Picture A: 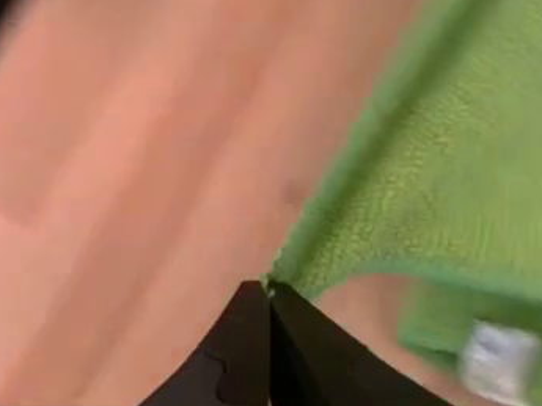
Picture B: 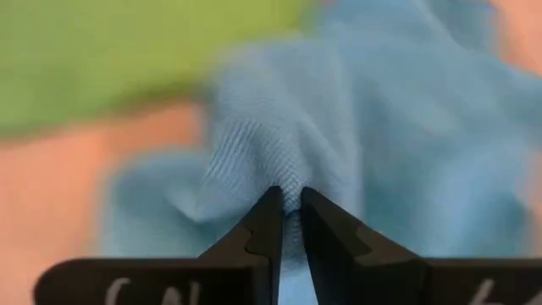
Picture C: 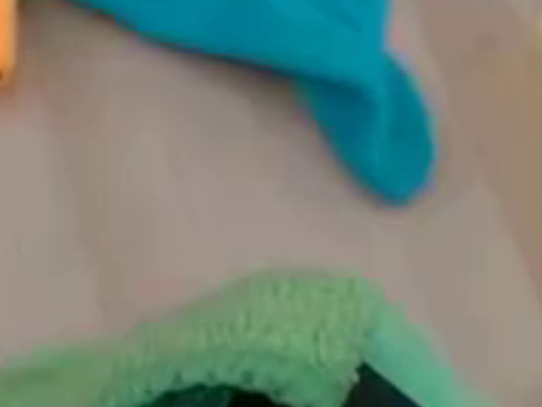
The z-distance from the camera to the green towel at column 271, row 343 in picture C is 9.8 cm.
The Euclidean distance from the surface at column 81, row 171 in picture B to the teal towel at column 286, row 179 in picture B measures 14.4 cm.
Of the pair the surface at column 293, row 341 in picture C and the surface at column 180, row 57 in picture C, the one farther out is the surface at column 180, row 57 in picture C.
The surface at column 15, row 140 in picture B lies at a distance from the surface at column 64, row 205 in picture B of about 5.2 cm.
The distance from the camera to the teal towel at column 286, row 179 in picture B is 10.7 cm.
